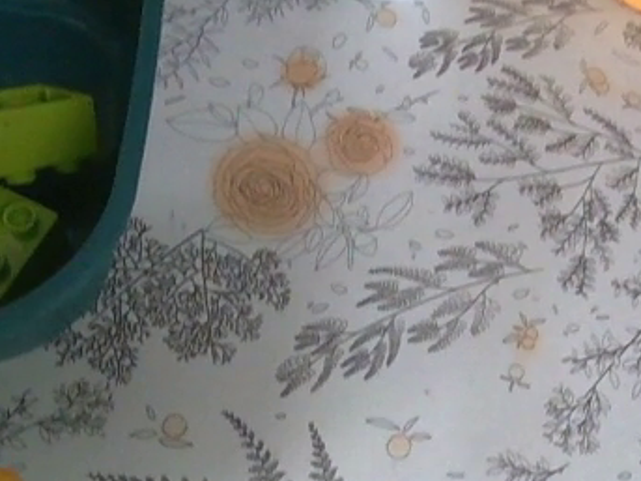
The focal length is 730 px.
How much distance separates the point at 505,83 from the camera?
31.0cm

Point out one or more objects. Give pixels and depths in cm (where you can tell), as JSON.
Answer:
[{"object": "printed table cover", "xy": [520, 345], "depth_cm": 26.4}, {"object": "teal tray", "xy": [128, 8]}]

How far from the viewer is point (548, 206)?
29.0 centimetres

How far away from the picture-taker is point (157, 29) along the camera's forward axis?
0.211 m

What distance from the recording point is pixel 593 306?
0.276 m

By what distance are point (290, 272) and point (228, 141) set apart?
0.056m

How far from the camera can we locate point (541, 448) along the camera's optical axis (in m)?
0.251

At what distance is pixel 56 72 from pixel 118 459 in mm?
139

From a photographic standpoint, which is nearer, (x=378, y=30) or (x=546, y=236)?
(x=546, y=236)

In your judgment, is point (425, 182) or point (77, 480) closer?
point (77, 480)

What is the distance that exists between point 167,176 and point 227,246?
3.4cm

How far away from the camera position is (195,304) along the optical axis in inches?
9.85

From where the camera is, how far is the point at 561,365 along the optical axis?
0.264m

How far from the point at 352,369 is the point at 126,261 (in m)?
0.085

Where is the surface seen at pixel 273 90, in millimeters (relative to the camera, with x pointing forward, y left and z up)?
(288, 18, 59)

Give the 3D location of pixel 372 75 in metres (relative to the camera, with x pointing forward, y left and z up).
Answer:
(0.299, -0.022, 0.068)

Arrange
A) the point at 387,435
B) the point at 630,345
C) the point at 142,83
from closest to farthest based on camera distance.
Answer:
the point at 142,83 < the point at 387,435 < the point at 630,345

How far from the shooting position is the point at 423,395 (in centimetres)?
25.1
